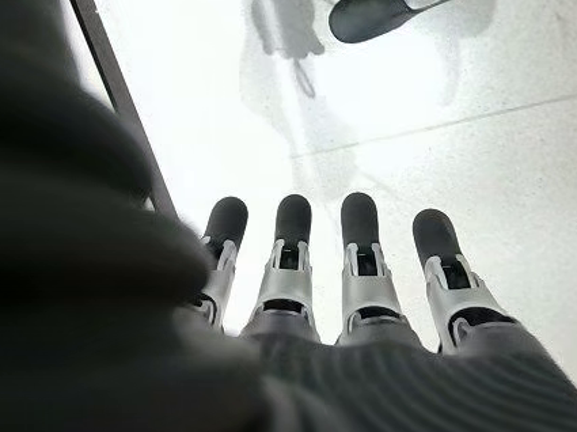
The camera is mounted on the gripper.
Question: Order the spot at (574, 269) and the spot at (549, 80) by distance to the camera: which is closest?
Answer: the spot at (549, 80)

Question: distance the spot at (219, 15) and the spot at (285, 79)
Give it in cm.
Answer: about 11.9 cm

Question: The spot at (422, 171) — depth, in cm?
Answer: about 58.6 cm

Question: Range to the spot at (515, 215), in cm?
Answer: about 59.2 cm

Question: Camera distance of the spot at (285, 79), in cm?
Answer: about 55.8 cm

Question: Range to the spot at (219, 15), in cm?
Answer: about 53.5 cm

